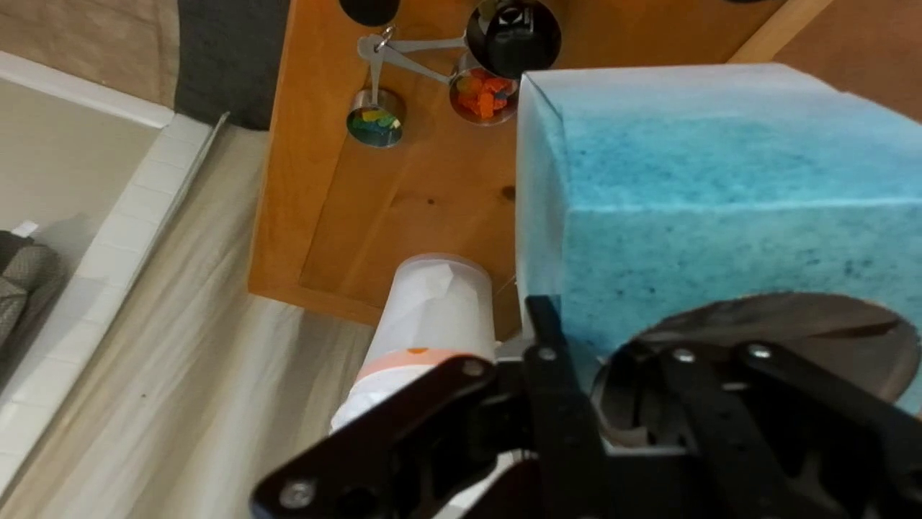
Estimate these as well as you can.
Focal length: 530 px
Is the strip of image to the left of the tissue box located at (795, 206) narrower than the strip to its right? Return JSON. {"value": "no"}
If this picture were projected onto a translucent screen, which side would the tissue box located at (795, 206) be on for someone watching from behind it: right or left? Return JSON. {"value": "left"}
